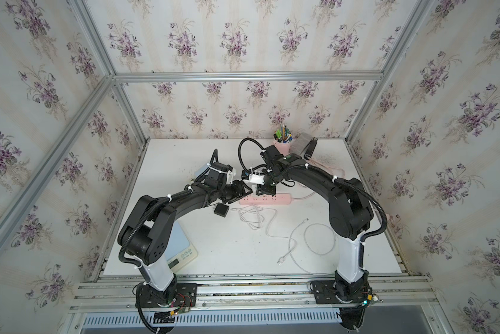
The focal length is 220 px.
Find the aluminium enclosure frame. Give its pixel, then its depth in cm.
(116, 76), 93.5 cm
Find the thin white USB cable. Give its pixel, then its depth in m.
(291, 233), 0.883 m
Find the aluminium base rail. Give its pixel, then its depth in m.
(413, 292), 0.762 m
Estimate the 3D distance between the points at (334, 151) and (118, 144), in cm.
109.6
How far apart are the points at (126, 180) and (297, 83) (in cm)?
96.4
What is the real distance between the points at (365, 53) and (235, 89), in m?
0.575
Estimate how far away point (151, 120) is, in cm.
115.7
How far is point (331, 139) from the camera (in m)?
1.246
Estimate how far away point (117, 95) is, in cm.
99.8
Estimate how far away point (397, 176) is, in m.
0.924
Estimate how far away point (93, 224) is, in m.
0.845
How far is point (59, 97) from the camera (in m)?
0.696
